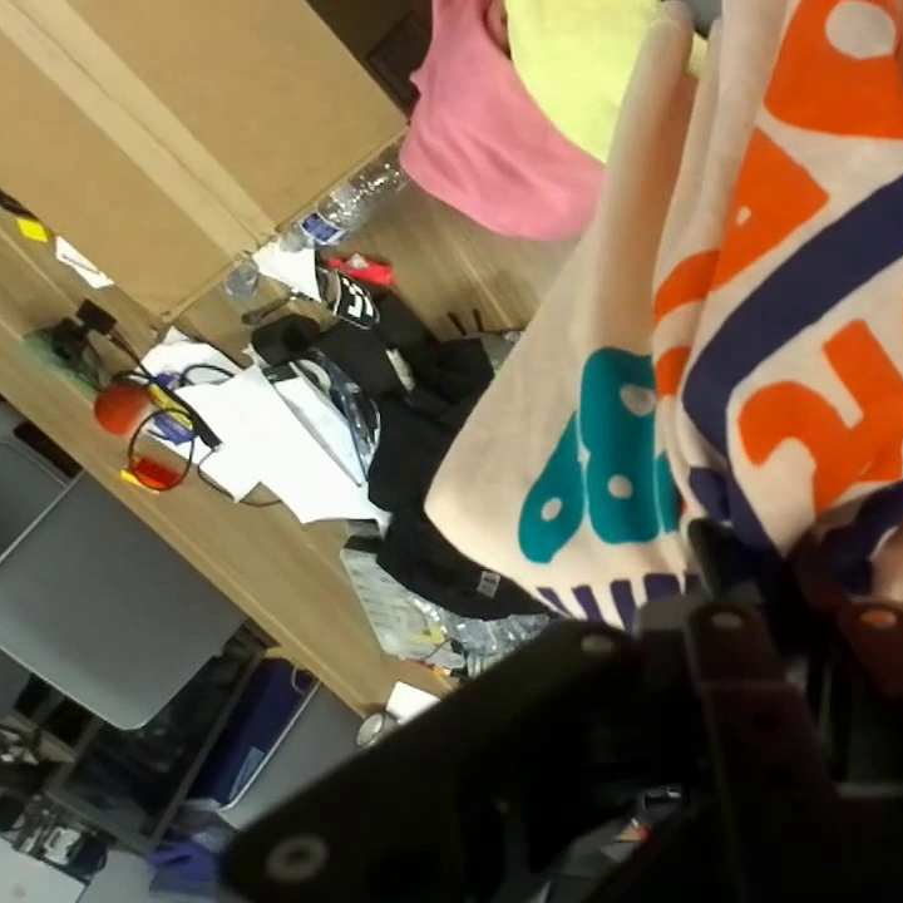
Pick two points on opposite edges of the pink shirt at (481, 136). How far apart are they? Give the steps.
True size ≈ 11.6 cm
Endpoints: (426, 58), (553, 238)
Size in the image = sqrt((553 - 426)^2 + (238 - 58)^2) = 220 px
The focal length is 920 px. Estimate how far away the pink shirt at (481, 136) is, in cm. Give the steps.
Depth = focal length * true size / size in the image = 920 * 11.6 / 220 = 48.5 cm
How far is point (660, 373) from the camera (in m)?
0.171
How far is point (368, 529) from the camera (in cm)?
137.3
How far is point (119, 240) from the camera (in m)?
0.743
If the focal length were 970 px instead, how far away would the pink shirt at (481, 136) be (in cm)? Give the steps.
Depth = focal length * true size / size in the image = 970 * 11.6 / 220 = 51.1 cm
